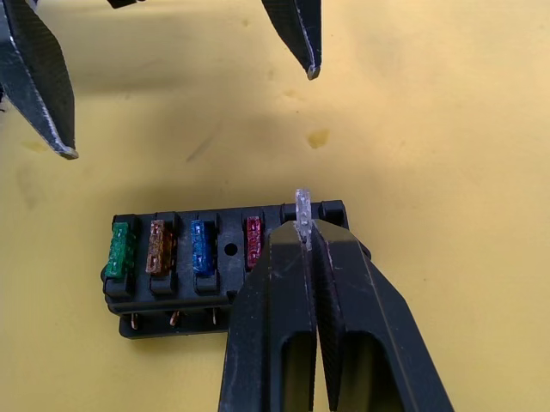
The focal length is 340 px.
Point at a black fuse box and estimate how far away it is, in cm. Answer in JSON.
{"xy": [174, 300], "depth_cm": 11.3}
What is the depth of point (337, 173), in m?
0.166
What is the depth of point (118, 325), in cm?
13.6
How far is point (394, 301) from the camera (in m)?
0.067
